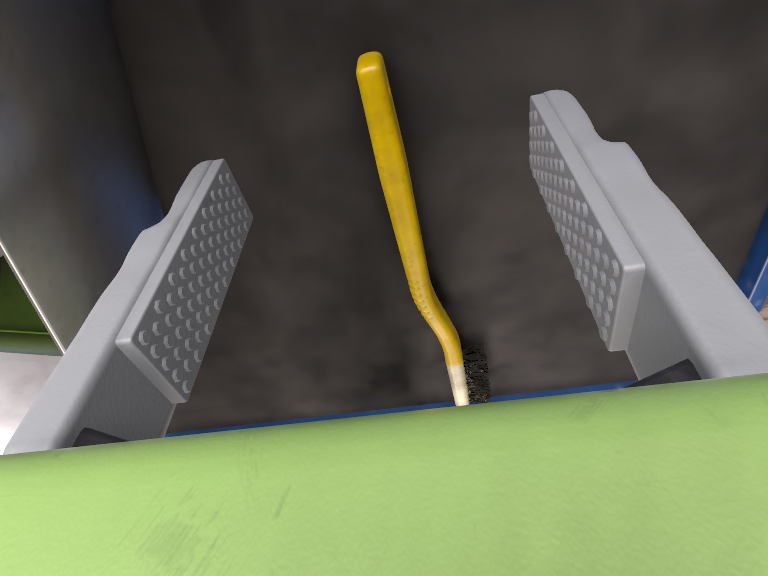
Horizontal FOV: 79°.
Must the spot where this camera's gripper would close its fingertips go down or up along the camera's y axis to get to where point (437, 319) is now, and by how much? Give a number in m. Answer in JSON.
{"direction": "down", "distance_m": 0.054}

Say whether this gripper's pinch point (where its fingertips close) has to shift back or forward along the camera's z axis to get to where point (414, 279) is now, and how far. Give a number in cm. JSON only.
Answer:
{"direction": "forward", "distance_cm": 6.3}

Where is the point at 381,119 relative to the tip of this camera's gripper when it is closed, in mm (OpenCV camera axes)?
(1, -16, 13)

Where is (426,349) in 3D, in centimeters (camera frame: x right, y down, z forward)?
(2.4, 3.4, 26.1)

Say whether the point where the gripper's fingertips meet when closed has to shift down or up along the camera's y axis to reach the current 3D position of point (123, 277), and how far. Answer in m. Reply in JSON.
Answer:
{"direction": "down", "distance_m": 0.037}

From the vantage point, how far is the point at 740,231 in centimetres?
20.3

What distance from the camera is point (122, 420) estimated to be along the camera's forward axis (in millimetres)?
87

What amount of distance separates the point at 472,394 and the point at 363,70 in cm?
18.9

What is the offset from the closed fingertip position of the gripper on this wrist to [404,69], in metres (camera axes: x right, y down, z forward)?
(0.009, -0.034, 0.017)

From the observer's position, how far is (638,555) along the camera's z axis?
0.119 ft

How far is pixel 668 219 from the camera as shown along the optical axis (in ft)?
0.259

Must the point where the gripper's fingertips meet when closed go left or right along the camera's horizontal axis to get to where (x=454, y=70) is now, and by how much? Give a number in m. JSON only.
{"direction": "right", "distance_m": 0.026}

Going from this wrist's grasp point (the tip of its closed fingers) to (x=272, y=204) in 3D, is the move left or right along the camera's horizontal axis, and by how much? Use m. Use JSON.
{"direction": "left", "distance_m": 0.045}

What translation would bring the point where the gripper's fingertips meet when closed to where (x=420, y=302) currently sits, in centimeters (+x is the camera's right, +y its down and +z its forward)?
(1.9, 4.6, 7.4)

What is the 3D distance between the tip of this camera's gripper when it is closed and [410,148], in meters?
0.041

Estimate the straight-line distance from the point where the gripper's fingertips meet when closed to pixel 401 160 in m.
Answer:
0.026

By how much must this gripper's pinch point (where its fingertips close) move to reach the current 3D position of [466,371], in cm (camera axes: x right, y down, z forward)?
(4.6, 8.4, 11.2)

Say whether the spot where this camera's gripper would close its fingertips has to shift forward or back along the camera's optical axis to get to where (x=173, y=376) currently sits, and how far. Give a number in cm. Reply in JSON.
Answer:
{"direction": "back", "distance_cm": 4.2}
